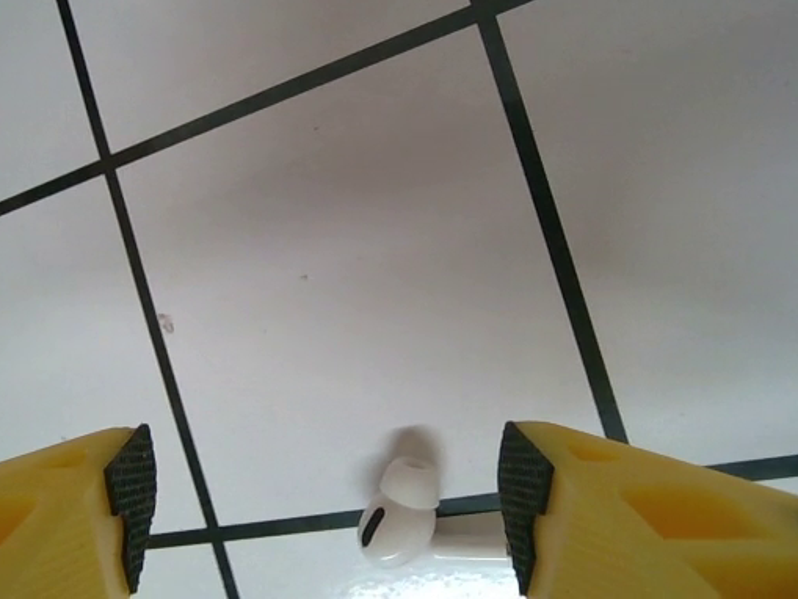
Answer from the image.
Query: Is the white earbud left or right of the robot hand?
Result: right
Query: If the gripper moves 2 in in the direction it points, is it still short of the white earbud, or not?
Result: no
Query: The white earbud: does the gripper go up or down in its camera picture to point straight at it?
Result: down
